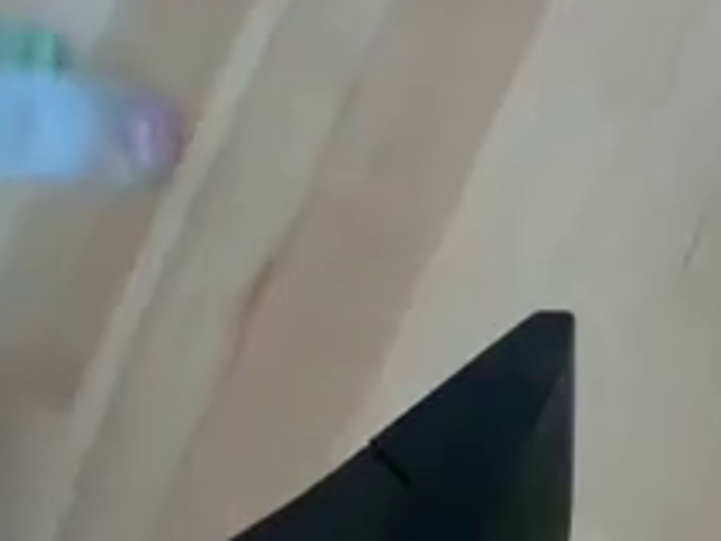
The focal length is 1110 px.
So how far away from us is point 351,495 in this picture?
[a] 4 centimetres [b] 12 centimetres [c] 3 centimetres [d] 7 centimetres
[d] 7 centimetres
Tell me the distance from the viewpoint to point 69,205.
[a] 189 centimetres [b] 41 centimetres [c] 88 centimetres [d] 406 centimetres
[b] 41 centimetres
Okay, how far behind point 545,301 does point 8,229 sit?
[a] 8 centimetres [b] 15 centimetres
[a] 8 centimetres
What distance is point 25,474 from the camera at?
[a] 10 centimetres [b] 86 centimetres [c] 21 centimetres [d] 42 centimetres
[d] 42 centimetres
